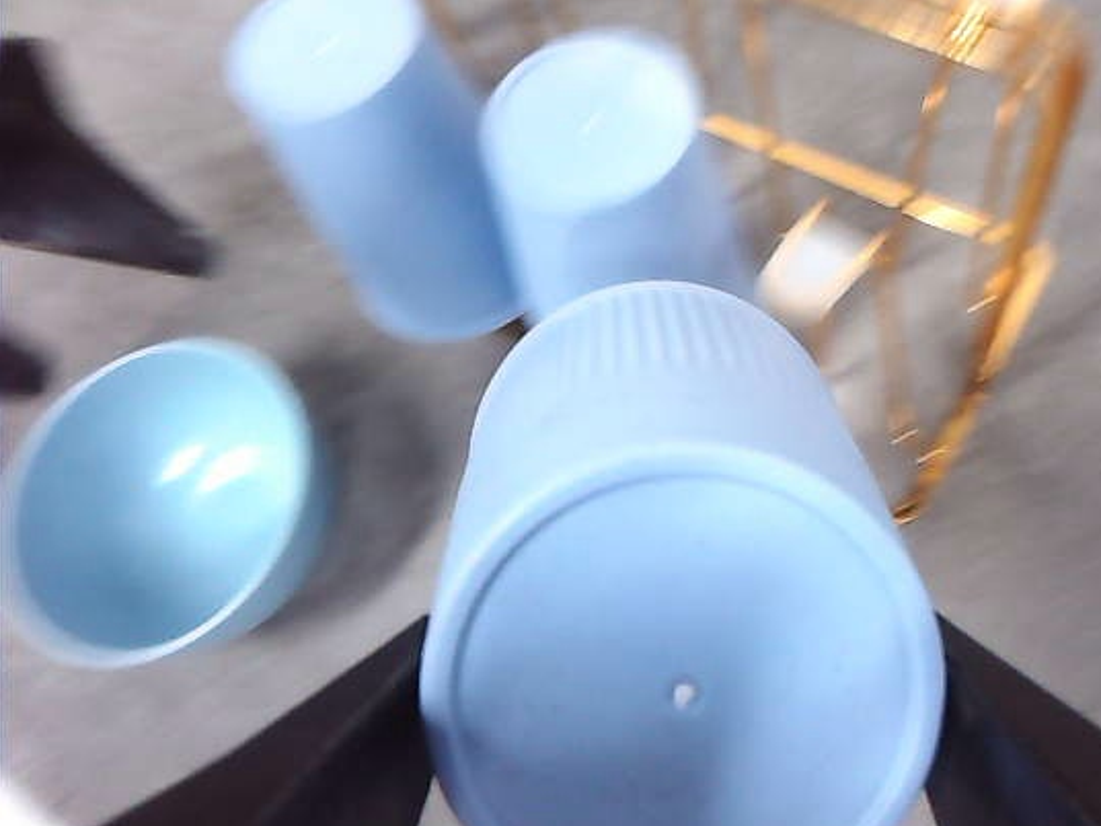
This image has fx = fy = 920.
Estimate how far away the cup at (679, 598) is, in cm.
9.4
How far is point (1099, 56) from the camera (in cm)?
38.4
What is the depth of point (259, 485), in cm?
37.8
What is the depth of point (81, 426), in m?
0.36
